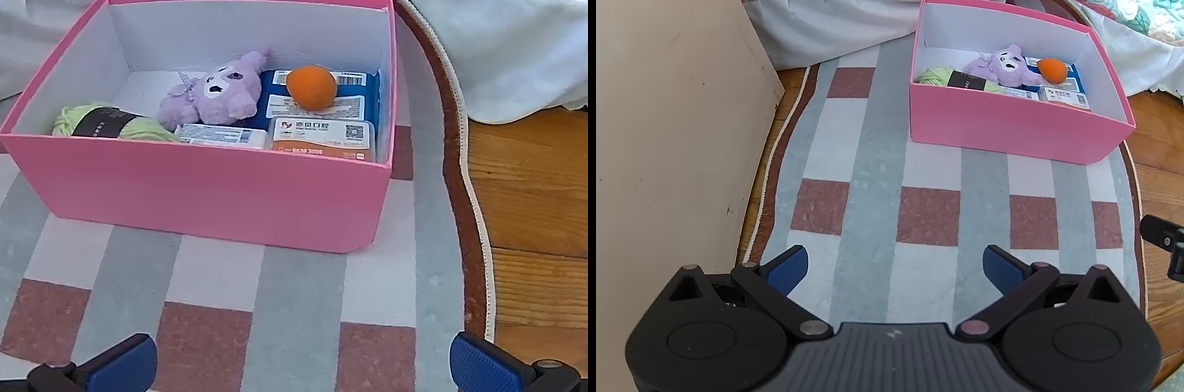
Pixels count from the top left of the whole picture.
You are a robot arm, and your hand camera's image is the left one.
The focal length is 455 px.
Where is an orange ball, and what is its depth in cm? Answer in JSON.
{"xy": [311, 87], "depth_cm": 38.4}
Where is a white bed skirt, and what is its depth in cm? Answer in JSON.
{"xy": [549, 55], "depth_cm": 36.2}
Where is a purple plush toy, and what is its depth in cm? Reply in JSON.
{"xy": [218, 95], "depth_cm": 37.7}
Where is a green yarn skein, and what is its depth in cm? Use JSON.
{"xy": [103, 123], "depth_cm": 32.3}
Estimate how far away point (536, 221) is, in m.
0.38
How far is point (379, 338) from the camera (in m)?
0.32
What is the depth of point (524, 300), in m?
0.34
